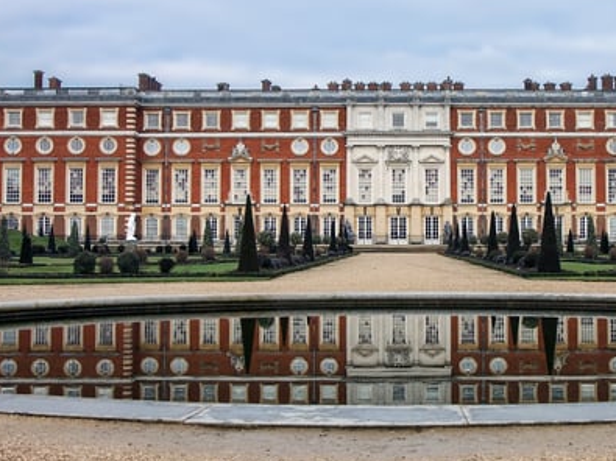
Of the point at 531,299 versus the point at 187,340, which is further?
the point at 531,299

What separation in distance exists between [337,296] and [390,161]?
107ft

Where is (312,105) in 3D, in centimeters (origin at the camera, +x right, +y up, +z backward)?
(27, 678, -4738)

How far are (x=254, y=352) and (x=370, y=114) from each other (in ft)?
125

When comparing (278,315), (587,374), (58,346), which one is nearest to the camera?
(587,374)

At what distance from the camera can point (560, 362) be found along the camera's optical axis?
9.27 m

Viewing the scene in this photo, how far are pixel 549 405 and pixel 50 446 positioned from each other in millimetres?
3519

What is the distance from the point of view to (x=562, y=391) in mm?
7797

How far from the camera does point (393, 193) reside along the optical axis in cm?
4753

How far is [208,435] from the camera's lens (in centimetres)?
621

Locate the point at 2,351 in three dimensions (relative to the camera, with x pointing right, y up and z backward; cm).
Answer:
(-358, -141, -1096)

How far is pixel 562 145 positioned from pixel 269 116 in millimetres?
15920

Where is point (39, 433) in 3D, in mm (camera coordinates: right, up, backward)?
(-1837, -1397, -6435)

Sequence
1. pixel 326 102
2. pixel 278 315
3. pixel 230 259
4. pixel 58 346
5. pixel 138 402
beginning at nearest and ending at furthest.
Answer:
pixel 138 402
pixel 58 346
pixel 278 315
pixel 230 259
pixel 326 102

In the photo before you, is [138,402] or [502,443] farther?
[138,402]

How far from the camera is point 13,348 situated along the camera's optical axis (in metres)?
11.2

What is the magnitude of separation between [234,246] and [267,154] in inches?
331

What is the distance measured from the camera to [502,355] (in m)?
9.76

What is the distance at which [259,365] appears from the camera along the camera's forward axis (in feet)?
31.3

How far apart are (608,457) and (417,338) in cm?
611

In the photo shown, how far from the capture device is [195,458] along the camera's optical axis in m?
5.55

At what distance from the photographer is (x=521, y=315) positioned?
44.5ft

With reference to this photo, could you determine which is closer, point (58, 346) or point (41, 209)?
point (58, 346)
